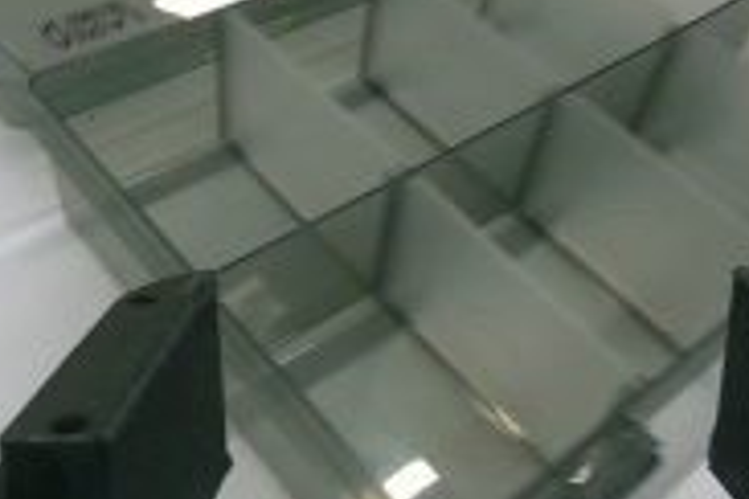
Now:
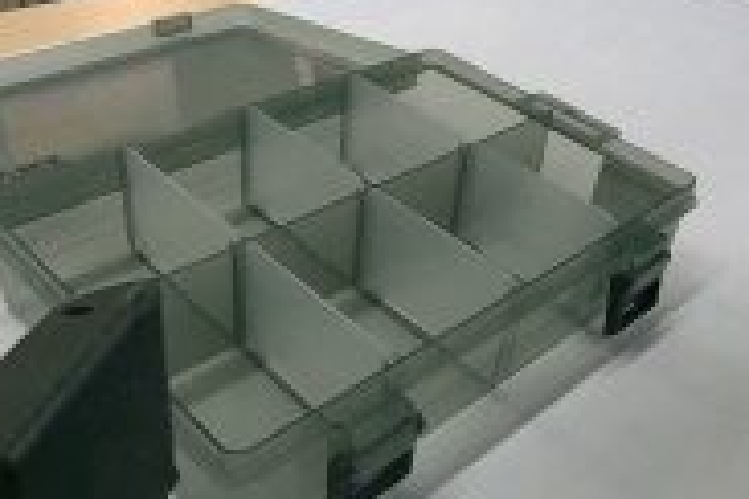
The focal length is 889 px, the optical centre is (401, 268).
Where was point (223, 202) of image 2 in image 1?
[333, 72]
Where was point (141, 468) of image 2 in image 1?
on the gripper
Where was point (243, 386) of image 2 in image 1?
[386, 360]
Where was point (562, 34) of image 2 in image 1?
out of view
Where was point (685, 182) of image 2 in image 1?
out of view
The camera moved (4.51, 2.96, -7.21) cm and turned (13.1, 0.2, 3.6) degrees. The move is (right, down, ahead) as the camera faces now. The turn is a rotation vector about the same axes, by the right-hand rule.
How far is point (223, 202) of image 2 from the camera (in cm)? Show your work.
Same point in image 1: (333, 72)
Lens distortion: small
Without the rotation = (333, 72) rotated by (-13.1, -0.2, -3.6) degrees = (326, 283)
Parallax in x = 326 - 223 = 103 px
Pixels from centre = 326 - 401 = -75 px
Depth = (focal length * move right - pixels from centre * move ahead) / parallax = (889 * 4.51 - (-75) * (-7.21)) / 103 = (4009.39 - 540.75) / 103 = 3468.64 / 103 = 33.7 cm
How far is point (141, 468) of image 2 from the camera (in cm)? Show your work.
Same point in image 1: it moves with the camera, so can't triangulate
Estimated depth ≈ 8.9 cm
